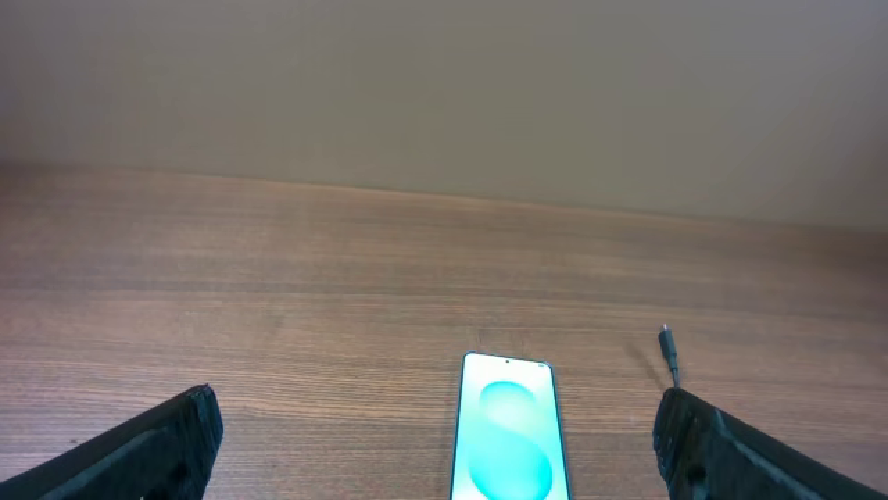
From the tips of the fingers, how far is it to the phone at column 509, row 463? Give it in centimetres. Number only.

20.3

